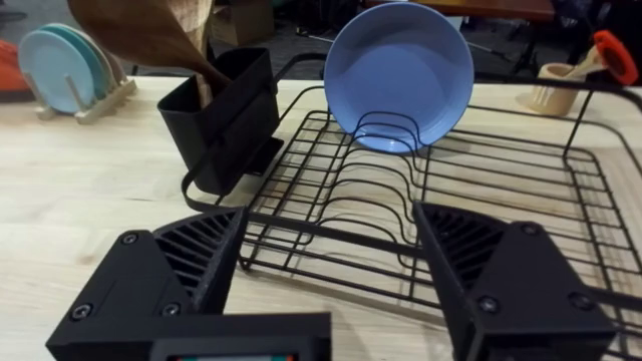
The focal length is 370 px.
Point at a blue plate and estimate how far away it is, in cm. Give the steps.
Position in the image: (399, 74)
Opposite edges: (325, 77), (472, 77)
Size in pixels = 472 - 325 = 147 px
Real size ≈ 17.4 cm
Distance = focal length · real size / size in pixels = 370 · 17.4 / 147 = 43.8 cm
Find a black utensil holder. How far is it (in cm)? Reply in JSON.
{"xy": [224, 130], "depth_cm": 34.7}
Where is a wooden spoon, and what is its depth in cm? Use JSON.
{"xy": [134, 28], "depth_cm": 28.3}
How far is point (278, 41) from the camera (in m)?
3.26
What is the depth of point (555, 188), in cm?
42.7
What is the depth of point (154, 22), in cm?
29.6
